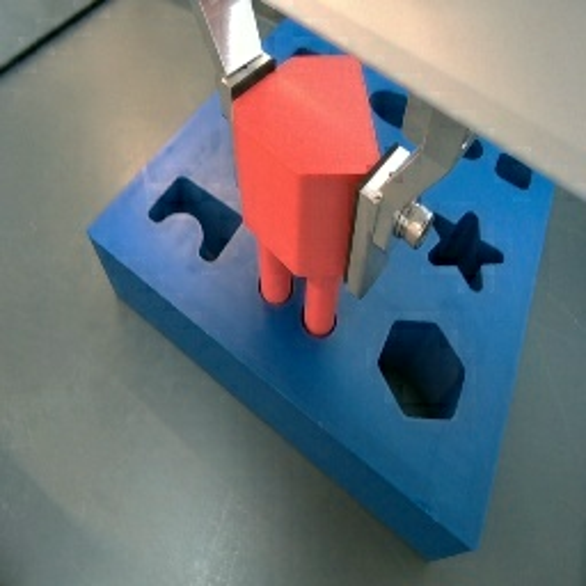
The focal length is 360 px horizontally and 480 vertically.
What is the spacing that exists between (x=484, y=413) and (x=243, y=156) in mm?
140

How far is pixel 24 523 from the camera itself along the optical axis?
184 mm

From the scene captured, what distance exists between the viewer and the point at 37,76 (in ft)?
1.111

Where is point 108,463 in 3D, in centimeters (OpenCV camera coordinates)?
(-9.9, 7.1, 19.7)

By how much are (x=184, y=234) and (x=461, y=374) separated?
0.158 m

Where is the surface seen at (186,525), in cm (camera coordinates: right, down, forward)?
(-5.2, 9.2, 18.6)

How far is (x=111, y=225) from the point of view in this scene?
20.4 centimetres

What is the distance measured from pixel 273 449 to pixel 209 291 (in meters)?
0.077

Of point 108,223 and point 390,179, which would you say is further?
point 108,223

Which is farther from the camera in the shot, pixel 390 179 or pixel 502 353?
pixel 502 353

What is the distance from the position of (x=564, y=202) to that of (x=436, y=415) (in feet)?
0.684

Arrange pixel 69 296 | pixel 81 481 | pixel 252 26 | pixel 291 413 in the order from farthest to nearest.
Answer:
pixel 69 296, pixel 81 481, pixel 291 413, pixel 252 26

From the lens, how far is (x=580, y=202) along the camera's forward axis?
296 mm

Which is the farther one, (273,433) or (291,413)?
(273,433)

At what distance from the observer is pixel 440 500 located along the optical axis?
151mm

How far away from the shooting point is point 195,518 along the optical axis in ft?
0.617

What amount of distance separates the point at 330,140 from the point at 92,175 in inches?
9.64

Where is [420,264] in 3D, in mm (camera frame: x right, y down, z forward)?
(75, -12, 201)

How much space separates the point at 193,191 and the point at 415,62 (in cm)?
17.6

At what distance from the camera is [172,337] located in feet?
0.721

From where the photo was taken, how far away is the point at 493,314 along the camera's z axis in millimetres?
189

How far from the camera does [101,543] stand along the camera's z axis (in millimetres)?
181

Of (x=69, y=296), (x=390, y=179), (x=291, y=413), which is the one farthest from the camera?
(x=69, y=296)
